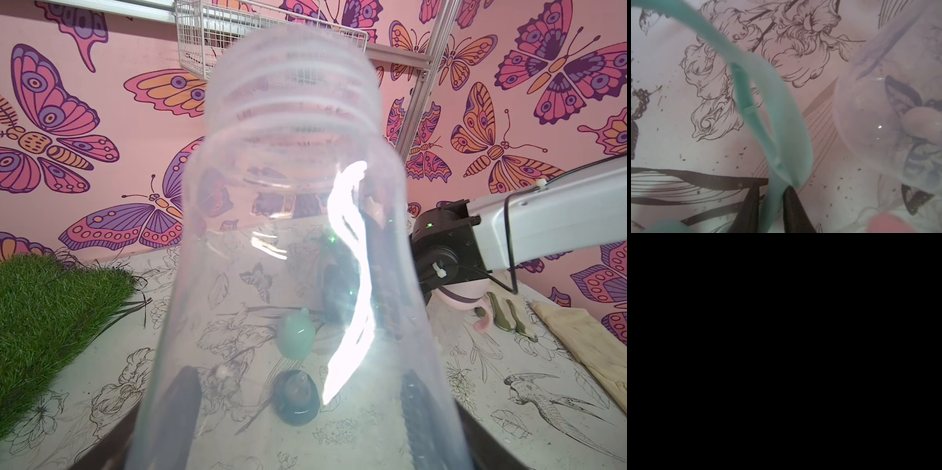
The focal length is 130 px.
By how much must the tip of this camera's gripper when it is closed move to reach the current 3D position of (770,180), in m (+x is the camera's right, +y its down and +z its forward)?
(-0.001, -0.003, 0.006)

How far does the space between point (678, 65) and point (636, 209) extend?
0.124m

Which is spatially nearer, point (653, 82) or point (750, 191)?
point (750, 191)

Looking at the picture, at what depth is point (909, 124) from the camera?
10.7 centimetres

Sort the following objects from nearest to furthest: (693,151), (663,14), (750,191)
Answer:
(750,191) < (693,151) < (663,14)

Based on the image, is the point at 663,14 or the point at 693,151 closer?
the point at 693,151

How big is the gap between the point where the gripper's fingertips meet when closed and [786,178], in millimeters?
13

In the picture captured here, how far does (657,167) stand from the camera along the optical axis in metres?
0.102

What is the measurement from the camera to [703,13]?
12.4 centimetres

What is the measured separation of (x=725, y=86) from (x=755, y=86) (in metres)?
0.028

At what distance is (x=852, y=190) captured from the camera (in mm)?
102

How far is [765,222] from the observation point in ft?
0.318

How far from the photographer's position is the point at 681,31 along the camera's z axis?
122 millimetres

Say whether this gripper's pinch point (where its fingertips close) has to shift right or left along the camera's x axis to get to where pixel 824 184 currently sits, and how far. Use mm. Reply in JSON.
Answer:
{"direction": "right", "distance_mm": 39}

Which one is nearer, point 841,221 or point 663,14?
point 841,221

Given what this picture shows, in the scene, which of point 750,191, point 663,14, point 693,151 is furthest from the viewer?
point 663,14

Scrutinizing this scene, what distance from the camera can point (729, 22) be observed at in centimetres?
12.3

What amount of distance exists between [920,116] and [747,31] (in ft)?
0.506

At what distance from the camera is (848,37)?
4.69 inches

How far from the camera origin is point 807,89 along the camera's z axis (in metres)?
0.112

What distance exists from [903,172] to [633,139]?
8.82 inches

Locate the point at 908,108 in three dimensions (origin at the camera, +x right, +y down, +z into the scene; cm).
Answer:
(9.0, -0.6, 10.9)

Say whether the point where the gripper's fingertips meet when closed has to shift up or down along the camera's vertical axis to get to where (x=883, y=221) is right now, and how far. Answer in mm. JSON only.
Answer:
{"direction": "down", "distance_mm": 18}

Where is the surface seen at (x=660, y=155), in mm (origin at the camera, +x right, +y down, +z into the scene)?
(-112, 33, 104)

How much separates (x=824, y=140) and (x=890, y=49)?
88 mm

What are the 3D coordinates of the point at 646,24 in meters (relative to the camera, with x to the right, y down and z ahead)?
(-0.152, -0.093, 0.123)

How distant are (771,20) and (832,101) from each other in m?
0.090
